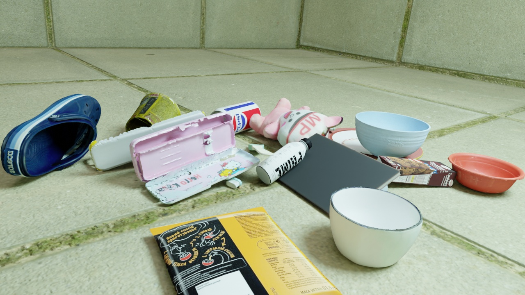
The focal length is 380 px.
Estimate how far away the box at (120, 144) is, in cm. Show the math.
Edges: (89, 150), (204, 115)
True size across the line of sight ≈ 22.2 cm
Size in the image = √((204 - 89)² + (150 - 115)²) = 120 px
Distance from the camera = focal length · true size / size in the image = 380 · 22.2 / 120 = 70.3 cm
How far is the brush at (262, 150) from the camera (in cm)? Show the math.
Edges: (247, 147), (273, 153)
True size across the line of sight ≈ 5.1 cm
Size in the image = √((273 - 247)² + (153 - 147)²) = 27 px
Distance from the camera = focal length · true size / size in the image = 380 · 5.1 / 27 = 71.8 cm
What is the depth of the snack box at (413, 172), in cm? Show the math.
Edges: (383, 163), (454, 171)
True size across the line of sight ≈ 13.6 cm
Size in the image = √((454 - 383)² + (171 - 163)²) = 71 px
Distance from the camera = focal length · true size / size in the image = 380 · 13.6 / 71 = 72.8 cm
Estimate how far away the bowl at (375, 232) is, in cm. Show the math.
Edges: (330, 225), (422, 225)
True size across the line of sight ≈ 12.0 cm
Size in the image = 422 - 330 = 92 px
Distance from the camera = focal length · true size / size in the image = 380 · 12.0 / 92 = 49.6 cm
